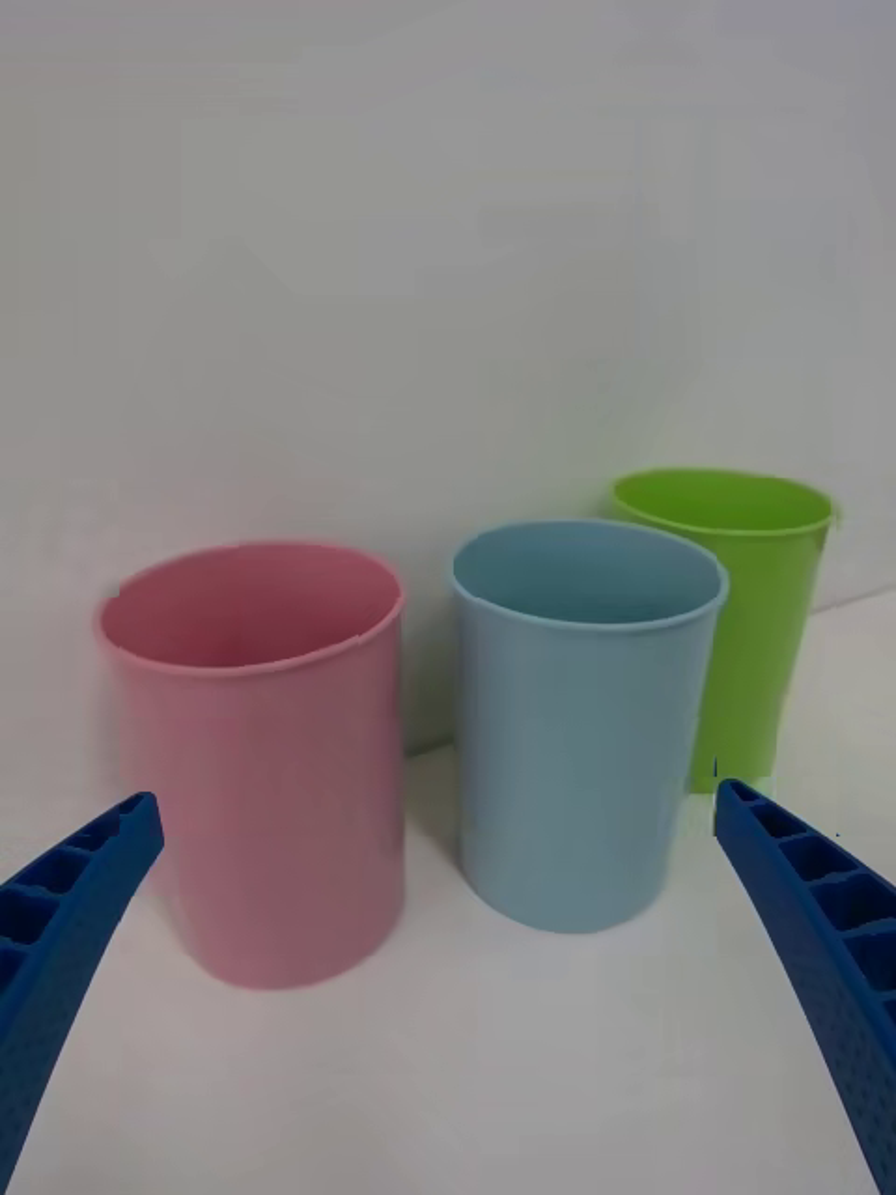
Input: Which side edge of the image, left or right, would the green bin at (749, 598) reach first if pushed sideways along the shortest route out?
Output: right
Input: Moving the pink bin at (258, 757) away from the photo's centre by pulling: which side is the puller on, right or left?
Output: left
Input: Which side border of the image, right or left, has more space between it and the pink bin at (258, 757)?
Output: right
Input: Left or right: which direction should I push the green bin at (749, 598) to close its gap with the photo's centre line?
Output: left
